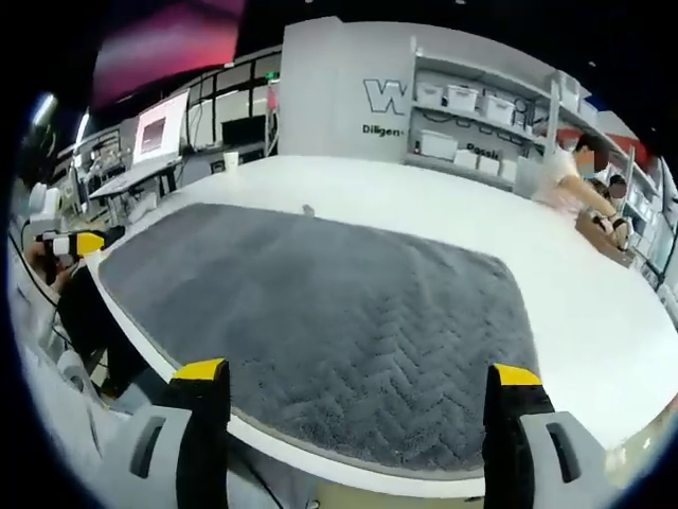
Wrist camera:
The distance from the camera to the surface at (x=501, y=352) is 17.6 cm.
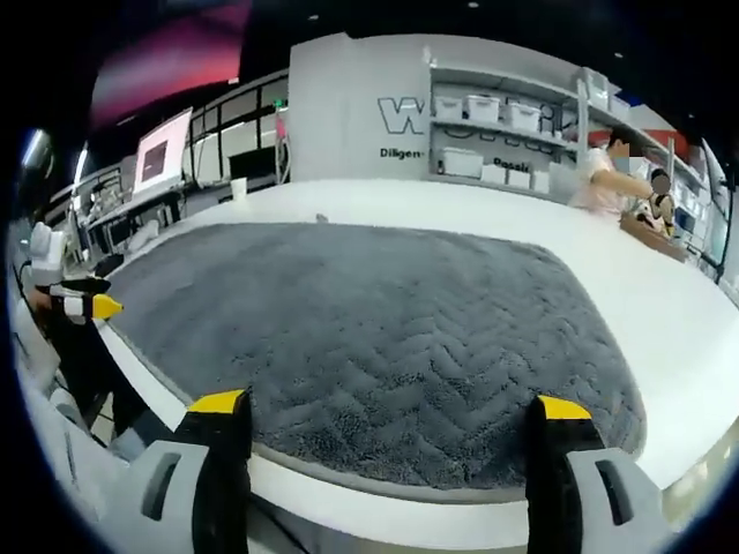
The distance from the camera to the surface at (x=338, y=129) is 243.0 cm.
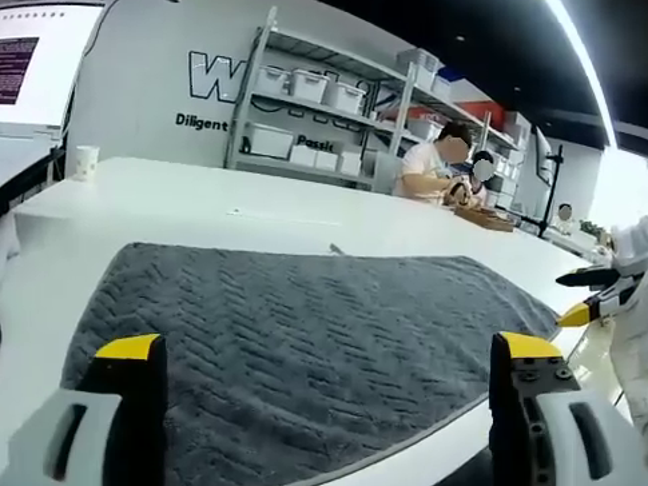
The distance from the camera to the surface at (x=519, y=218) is 187.1 cm.
